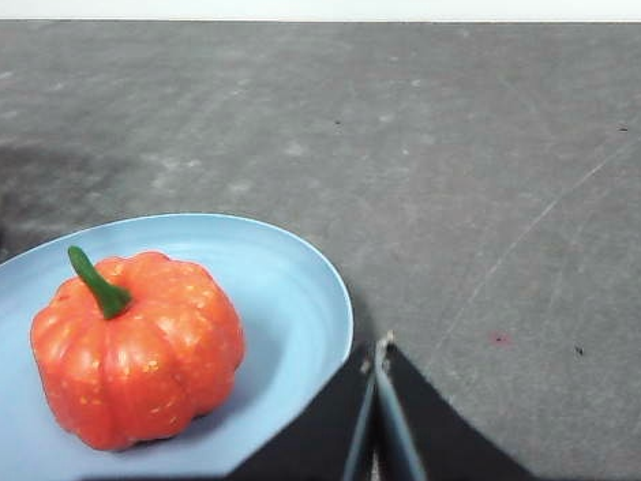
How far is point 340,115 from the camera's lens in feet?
1.70

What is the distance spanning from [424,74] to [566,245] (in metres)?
0.29

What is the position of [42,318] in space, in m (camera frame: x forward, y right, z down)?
(0.247, -0.106, 0.030)

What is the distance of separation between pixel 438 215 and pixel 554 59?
305mm

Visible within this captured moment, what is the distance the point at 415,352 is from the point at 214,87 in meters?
0.39

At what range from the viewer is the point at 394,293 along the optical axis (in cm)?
32.5

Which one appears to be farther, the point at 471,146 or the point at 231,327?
the point at 471,146

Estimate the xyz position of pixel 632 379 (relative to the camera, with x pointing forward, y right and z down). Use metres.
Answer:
(0.262, 0.138, 0.062)

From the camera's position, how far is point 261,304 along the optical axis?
1.056 ft

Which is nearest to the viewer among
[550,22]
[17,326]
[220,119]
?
[17,326]

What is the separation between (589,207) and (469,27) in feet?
1.26

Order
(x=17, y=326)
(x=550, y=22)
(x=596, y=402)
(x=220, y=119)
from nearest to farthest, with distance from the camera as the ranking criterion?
(x=596, y=402) → (x=17, y=326) → (x=220, y=119) → (x=550, y=22)

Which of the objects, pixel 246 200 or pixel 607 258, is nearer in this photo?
pixel 607 258

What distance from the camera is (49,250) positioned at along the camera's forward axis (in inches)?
13.55

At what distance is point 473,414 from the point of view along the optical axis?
0.841 ft

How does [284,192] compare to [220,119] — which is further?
[220,119]

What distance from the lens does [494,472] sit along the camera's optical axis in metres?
0.08

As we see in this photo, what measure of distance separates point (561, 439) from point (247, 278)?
0.581 feet

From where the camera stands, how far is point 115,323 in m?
0.24

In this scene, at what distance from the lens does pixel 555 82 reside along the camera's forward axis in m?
0.54

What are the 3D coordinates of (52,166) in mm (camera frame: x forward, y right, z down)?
(477, -197, -54)

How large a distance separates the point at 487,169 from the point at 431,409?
348 mm

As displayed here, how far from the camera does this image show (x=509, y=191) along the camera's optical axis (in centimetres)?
39.6
